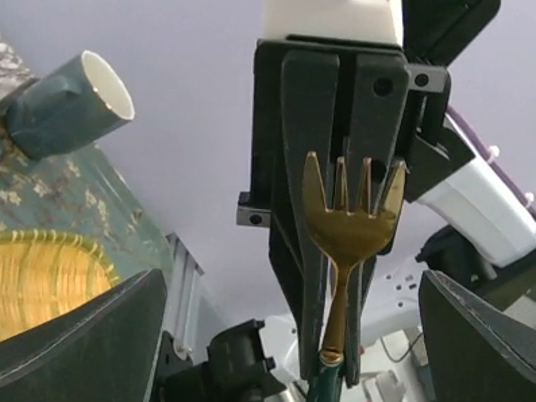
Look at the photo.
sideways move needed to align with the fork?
1.9 cm to the right.
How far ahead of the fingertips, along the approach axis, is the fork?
3.2 cm.
